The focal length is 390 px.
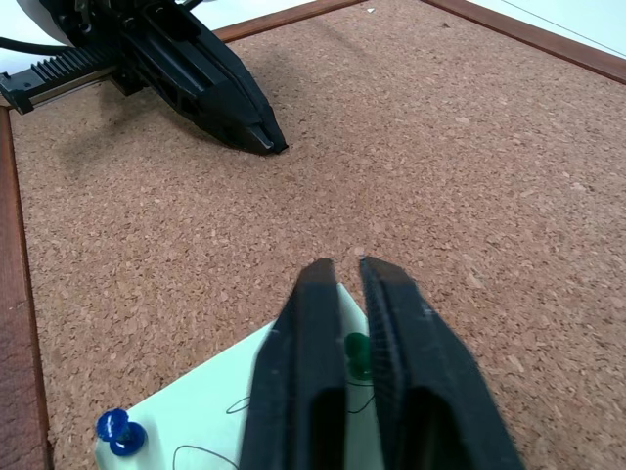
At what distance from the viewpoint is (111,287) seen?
0.12 meters

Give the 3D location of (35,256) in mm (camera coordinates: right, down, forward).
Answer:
(-95, 7, 133)

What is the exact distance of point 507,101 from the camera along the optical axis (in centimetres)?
17.6

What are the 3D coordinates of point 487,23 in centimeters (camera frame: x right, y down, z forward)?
(10.7, -12.6, 22.8)

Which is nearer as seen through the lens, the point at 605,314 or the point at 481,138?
the point at 605,314

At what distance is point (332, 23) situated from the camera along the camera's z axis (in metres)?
0.24

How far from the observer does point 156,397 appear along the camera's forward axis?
0.10m

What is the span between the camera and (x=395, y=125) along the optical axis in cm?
16.8

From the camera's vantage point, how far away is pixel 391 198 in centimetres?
14.0

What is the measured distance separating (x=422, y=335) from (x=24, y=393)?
0.10m

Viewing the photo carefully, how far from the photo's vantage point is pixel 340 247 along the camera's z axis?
12.7cm

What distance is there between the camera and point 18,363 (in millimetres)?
106

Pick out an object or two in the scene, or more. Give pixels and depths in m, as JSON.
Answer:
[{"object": "blue pushpin", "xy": [117, 431], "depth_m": 0.082}, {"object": "green pushpin", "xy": [356, 348], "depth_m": 0.099}]

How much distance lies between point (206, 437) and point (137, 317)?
0.139 ft

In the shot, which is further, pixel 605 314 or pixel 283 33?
pixel 283 33

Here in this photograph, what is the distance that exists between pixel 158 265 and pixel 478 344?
0.326 feet

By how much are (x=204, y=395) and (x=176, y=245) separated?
0.05 m

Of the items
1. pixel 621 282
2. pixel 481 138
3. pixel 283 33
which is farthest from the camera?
pixel 283 33
